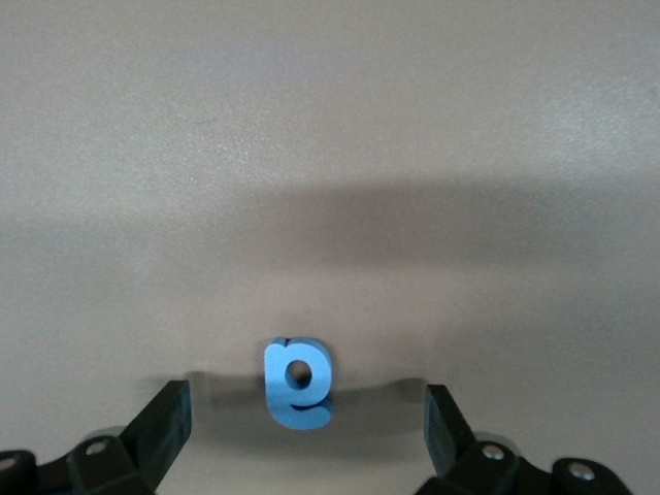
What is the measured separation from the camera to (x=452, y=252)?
14.2cm

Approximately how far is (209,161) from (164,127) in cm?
1.9

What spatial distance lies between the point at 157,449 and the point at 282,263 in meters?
0.071

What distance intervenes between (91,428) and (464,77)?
0.623 feet

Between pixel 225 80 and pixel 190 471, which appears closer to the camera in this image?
pixel 225 80

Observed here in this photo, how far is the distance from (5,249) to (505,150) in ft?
0.600

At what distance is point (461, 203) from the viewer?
140 mm

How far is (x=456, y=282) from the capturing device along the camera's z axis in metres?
0.144

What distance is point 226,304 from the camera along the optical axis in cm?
14.7

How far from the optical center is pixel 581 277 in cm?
14.3

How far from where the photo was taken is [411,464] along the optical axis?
15.5 centimetres

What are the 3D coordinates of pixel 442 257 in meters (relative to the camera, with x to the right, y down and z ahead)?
(0.039, 0.002, 0.143)

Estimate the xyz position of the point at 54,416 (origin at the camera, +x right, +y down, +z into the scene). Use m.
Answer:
(-0.109, 0.064, 0.155)

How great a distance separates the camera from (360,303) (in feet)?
0.478

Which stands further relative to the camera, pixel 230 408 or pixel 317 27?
pixel 230 408

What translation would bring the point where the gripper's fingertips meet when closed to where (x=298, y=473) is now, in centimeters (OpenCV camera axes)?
(-0.3, 2.5, -0.8)

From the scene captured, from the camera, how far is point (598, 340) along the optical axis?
0.146 meters

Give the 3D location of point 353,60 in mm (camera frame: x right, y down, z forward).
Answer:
(7, -64, 134)

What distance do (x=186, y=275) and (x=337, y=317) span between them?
0.188ft

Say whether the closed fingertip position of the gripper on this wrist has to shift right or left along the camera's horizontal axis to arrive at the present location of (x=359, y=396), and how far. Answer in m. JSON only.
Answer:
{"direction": "right", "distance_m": 0.020}

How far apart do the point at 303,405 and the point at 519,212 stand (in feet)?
0.337

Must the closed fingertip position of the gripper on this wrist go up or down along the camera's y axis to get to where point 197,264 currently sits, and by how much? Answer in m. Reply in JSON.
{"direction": "up", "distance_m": 0.058}

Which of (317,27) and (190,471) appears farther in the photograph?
(190,471)

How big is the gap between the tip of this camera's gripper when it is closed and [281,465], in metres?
0.025

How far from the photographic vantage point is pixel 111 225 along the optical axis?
143 millimetres
